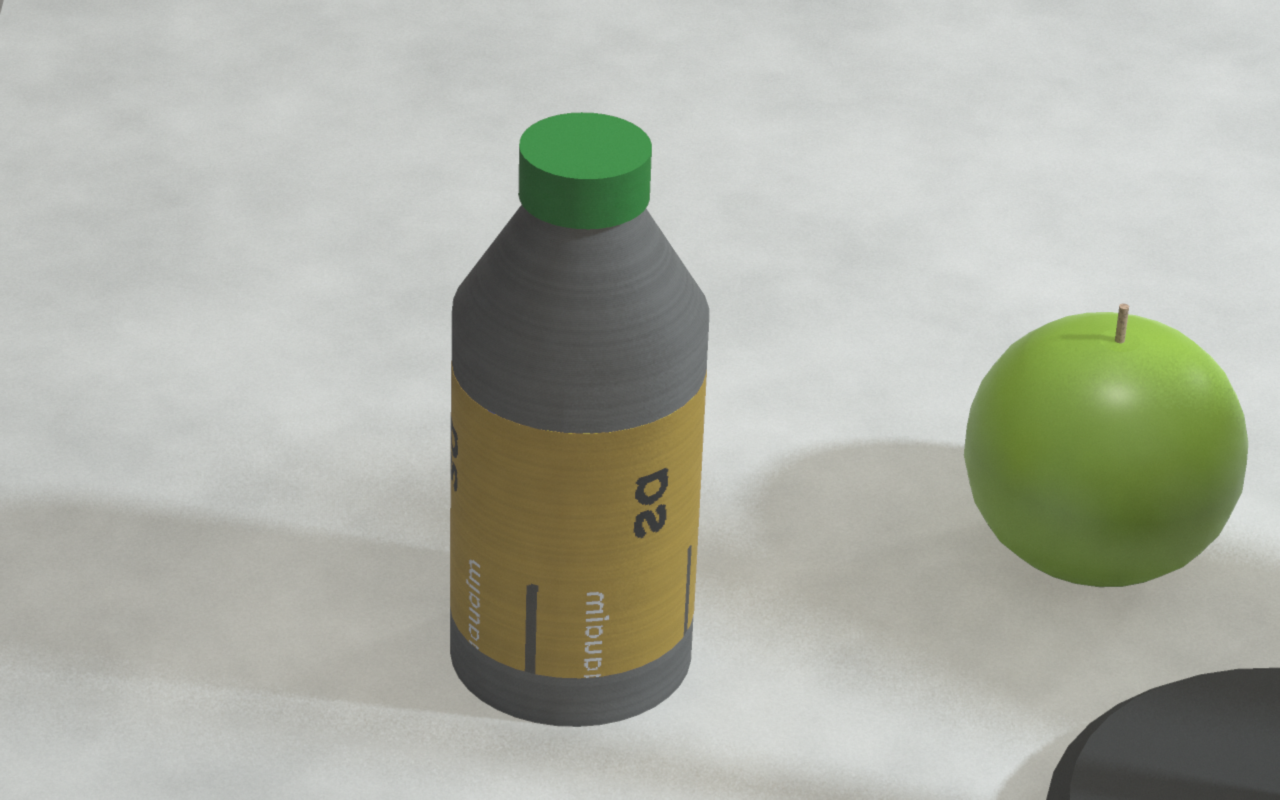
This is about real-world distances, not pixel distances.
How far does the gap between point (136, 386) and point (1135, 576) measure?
278 millimetres

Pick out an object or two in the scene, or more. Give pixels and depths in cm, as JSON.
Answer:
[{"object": "bottle", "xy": [576, 440], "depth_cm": 81.2}]

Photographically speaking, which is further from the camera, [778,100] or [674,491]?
[778,100]

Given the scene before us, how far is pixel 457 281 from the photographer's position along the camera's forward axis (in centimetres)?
102.4

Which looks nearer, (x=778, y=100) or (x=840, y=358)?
(x=840, y=358)

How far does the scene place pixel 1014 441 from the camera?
882mm

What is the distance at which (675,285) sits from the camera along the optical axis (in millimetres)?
816

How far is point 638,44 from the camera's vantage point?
3.757 feet

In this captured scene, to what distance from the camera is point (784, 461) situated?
95.5cm

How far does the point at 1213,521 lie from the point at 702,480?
0.139 meters

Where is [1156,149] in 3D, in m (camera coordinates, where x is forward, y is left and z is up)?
(1.100, -0.159, 0.077)

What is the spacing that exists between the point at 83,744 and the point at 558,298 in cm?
16.1

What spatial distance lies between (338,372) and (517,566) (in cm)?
16.3

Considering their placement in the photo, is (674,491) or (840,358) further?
(840,358)

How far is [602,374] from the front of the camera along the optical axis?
0.804 metres

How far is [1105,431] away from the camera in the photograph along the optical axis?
87.2cm

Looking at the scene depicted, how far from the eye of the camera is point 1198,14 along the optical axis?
3.856 feet

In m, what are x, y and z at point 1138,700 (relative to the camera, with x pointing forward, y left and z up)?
(0.847, -0.118, -0.071)
